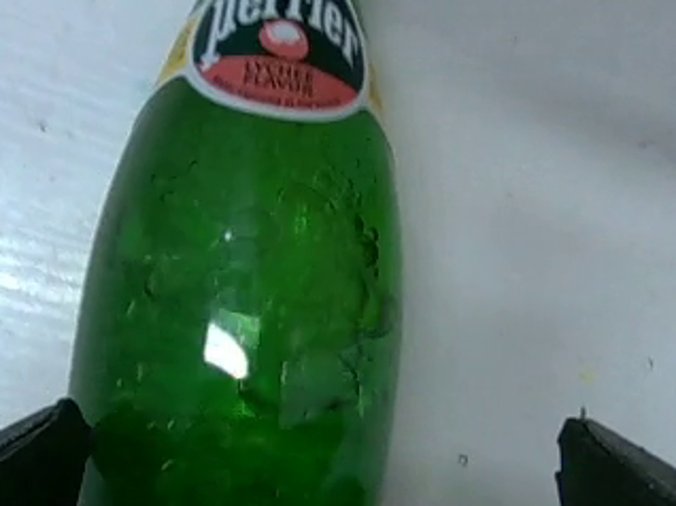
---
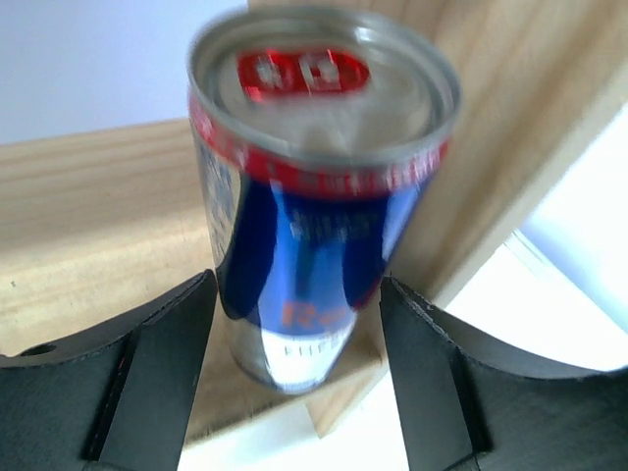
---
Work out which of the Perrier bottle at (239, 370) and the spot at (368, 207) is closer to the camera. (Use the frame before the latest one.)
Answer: I'd say the Perrier bottle at (239, 370).
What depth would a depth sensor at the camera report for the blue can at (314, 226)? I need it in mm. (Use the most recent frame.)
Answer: Approximately 77 millimeters.
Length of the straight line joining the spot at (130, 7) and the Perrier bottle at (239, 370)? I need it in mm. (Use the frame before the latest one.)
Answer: It comes to 123 millimeters.
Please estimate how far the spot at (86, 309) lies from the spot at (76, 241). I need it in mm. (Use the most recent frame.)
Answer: They're about 41 millimeters apart.
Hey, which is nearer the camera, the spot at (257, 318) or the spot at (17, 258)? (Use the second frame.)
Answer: the spot at (257, 318)
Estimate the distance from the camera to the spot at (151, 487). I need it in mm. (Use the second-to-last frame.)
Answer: 136 millimeters.
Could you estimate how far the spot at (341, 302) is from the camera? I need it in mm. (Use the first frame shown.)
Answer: Looks like 147 millimeters.
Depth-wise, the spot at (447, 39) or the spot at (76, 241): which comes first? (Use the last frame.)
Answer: Closer: the spot at (447, 39)
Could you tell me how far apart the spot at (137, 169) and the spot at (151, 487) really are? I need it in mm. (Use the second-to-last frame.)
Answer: Roughly 60 millimeters in a straight line.
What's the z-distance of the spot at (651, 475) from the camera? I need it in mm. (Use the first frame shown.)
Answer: Somewhere near 109 millimeters.
